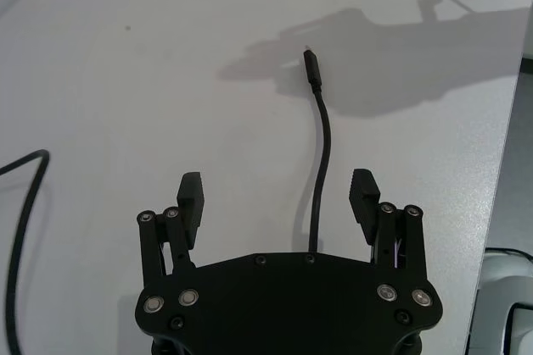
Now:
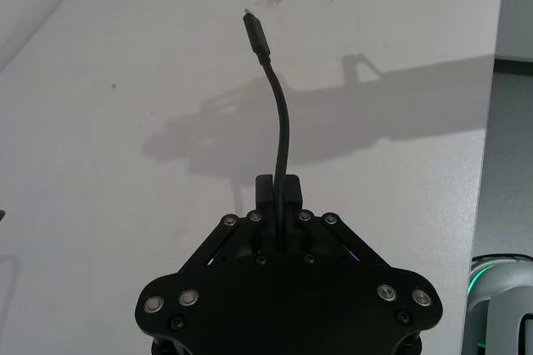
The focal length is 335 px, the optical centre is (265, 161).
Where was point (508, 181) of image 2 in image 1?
[513, 180]
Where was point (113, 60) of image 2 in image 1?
[134, 16]
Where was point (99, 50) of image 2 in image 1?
[121, 6]
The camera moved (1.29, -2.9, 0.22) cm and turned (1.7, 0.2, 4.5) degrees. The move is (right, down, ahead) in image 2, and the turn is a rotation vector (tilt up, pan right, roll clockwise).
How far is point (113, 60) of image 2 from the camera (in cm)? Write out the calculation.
Same point in image 1: (134, 16)
Lens distortion: small
Corrected for the turn = (134, 16) rotated by (-1.7, -0.2, -4.5) degrees = (124, 38)
Shift in y = 38 − 60 = -22 px
Pixels from centre = 38 − 161 = -123 px
Depth = (focal length × move down − pixels from centre × move ahead) / shift = (335 × (-2.9) − (-123) × 0.22) / (-22) = (-971.5 − (-27.06)) / (-22) = -944.44 / (-22) = 42.9 cm
